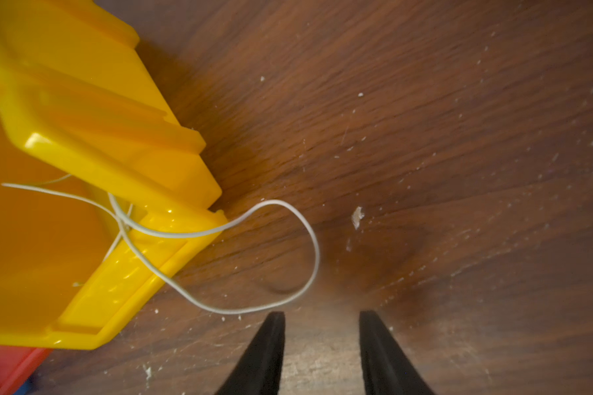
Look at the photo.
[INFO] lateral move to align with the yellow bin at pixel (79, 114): 8.3 cm to the left.
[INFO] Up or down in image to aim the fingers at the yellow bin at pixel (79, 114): Up.
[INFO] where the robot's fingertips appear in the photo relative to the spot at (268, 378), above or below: Above.
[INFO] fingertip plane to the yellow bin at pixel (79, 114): 1.9 cm.
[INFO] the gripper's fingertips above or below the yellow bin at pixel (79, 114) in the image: Below.
